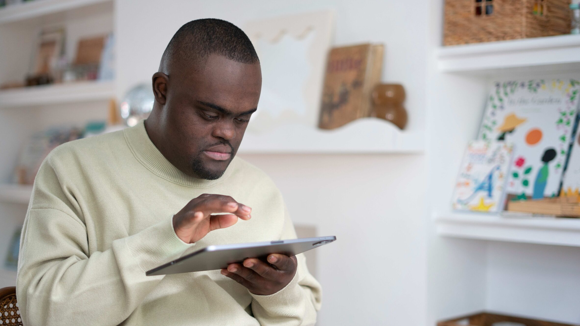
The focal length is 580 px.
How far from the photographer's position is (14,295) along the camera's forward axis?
117 centimetres

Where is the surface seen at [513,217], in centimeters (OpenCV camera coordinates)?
(60, 15, 158)

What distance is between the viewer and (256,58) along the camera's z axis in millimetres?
1111

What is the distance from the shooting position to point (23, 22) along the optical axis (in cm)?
320

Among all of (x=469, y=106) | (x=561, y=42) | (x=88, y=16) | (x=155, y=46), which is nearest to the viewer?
(x=561, y=42)

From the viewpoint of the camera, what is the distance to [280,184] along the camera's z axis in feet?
6.58

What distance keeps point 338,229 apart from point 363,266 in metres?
0.14

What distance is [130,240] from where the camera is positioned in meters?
0.96

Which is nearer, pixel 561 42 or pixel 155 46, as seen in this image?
pixel 561 42

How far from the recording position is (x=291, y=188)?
1.97 metres

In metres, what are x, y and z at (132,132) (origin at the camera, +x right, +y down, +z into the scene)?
(-0.32, -0.06, 1.19)

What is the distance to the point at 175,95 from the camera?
3.57 ft

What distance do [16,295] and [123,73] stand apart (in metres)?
1.56

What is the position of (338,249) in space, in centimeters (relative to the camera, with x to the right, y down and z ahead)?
(15, 28, 188)

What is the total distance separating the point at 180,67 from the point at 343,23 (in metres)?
0.93

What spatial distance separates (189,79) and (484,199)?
1017 millimetres

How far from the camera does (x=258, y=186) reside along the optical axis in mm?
1287

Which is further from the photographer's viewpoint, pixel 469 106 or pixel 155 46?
pixel 155 46

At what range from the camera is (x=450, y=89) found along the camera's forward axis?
1772 millimetres

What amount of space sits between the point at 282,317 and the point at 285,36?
1.09 meters

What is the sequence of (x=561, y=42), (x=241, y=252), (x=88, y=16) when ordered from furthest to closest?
(x=88, y=16), (x=561, y=42), (x=241, y=252)

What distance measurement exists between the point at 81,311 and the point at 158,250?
16 cm

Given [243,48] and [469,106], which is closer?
[243,48]
